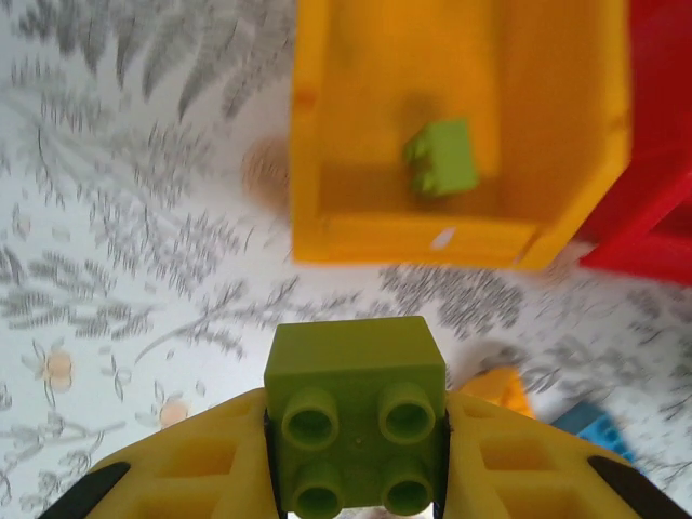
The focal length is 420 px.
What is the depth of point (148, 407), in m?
0.203
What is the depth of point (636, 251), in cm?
19.5
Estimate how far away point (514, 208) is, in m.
0.208
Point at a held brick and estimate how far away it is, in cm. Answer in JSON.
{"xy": [356, 378], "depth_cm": 7.5}
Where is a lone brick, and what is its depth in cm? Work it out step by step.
Location: (442, 159)
Edge pixels: (432, 122), (447, 196)
Span in the image = √((447 - 432)² + (196 - 122)²) = 76 px
True span ≈ 3.4 cm
Distance = focal length · true span / span in the image = 420 · 3.4 / 76 = 18.8 cm
